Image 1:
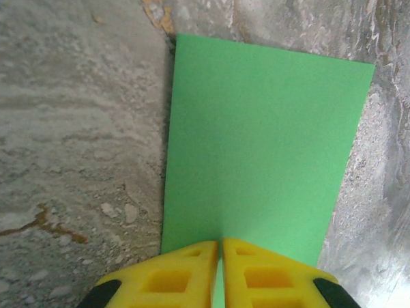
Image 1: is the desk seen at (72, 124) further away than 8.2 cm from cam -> No.
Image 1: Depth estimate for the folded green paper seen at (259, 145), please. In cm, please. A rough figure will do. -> 9 cm.
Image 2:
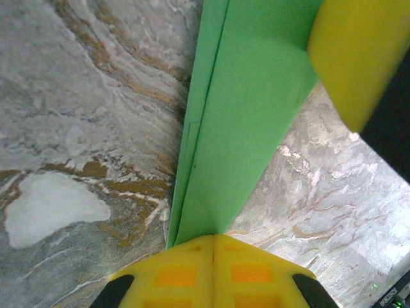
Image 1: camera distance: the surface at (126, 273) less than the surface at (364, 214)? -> Yes.
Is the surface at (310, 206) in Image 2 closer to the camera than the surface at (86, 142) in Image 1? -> No.
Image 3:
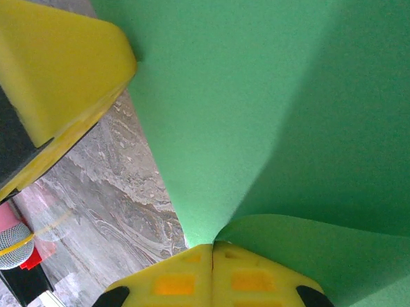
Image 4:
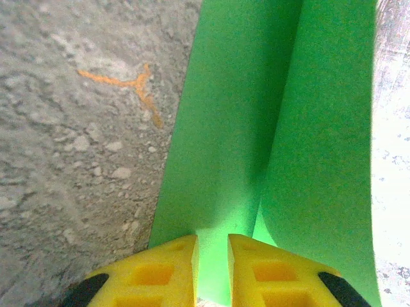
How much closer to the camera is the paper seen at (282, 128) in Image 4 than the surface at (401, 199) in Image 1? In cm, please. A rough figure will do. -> 11 cm.
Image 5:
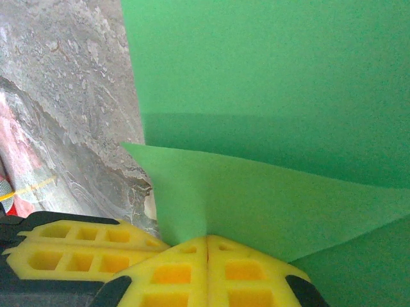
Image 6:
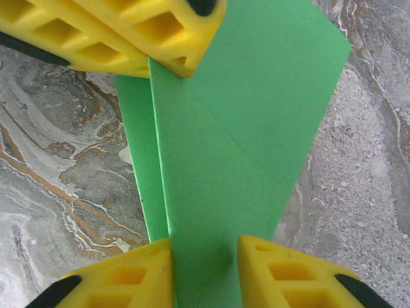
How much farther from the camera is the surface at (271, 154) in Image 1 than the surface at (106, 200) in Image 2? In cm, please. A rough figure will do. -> 3 cm.
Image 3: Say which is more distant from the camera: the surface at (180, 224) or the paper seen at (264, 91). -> The surface at (180, 224).
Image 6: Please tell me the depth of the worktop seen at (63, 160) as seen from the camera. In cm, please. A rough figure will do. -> 10 cm.
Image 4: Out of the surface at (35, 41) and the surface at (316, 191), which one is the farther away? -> The surface at (316, 191).
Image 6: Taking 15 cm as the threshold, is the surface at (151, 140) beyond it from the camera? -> No.
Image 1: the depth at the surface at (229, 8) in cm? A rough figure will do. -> 6 cm.
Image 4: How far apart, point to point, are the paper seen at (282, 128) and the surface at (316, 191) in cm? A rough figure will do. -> 3 cm.
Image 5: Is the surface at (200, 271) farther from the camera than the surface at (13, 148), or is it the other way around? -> The surface at (13, 148).
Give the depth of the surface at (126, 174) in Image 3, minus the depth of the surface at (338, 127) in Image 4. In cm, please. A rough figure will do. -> 5 cm.
